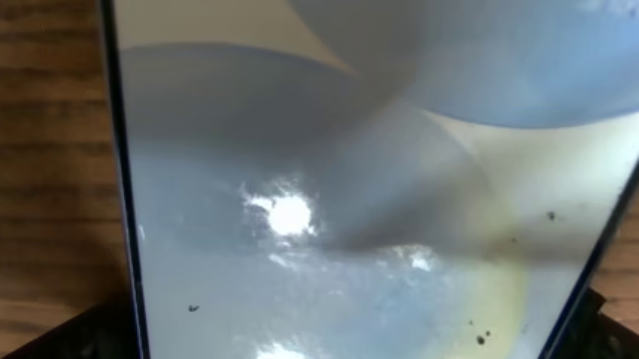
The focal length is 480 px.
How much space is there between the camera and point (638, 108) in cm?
6.5

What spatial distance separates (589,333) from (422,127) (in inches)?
1.89

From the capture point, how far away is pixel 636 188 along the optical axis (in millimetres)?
73

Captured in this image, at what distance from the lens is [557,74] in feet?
0.21

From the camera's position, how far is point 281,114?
0.07 m

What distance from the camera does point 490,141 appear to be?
6.8 centimetres

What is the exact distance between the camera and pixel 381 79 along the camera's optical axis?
0.209 ft

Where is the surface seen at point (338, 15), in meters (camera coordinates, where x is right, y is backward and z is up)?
(0.002, -0.060, 0.021)

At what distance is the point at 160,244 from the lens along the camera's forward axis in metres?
0.08

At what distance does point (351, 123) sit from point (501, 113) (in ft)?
0.07

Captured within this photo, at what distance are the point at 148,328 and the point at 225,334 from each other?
0.01 m

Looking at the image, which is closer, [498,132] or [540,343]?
[498,132]

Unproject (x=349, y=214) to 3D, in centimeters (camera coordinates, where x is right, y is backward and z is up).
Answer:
(0.5, -7.5, -0.5)

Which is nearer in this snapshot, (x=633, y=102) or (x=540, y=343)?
(x=633, y=102)

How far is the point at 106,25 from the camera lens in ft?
0.20

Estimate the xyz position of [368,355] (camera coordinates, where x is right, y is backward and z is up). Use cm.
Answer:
(0.9, -9.1, -3.3)

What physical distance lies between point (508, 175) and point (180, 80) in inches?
1.93

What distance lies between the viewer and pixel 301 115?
0.07m

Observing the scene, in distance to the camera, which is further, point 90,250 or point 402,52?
point 90,250

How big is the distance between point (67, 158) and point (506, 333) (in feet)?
0.27
